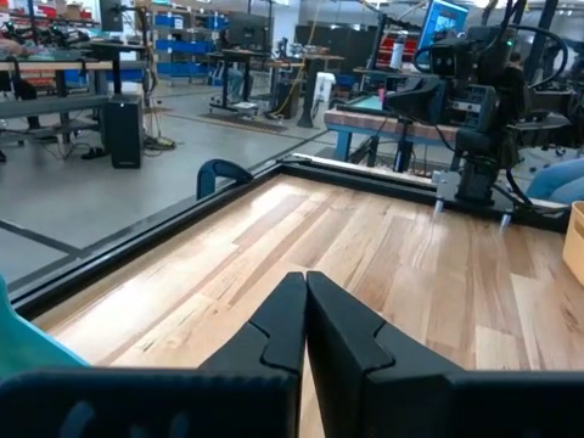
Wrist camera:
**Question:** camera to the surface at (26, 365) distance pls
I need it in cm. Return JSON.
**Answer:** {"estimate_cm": 25.8}

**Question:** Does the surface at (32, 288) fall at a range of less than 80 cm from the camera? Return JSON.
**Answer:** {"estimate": true}

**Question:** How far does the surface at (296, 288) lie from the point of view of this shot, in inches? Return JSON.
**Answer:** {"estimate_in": 3.6}

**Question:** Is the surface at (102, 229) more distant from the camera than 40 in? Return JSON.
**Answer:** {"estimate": true}

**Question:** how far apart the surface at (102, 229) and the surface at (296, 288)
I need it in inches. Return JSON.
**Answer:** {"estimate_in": 100.3}

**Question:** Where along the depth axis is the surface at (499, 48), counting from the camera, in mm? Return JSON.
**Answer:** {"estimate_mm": 560}

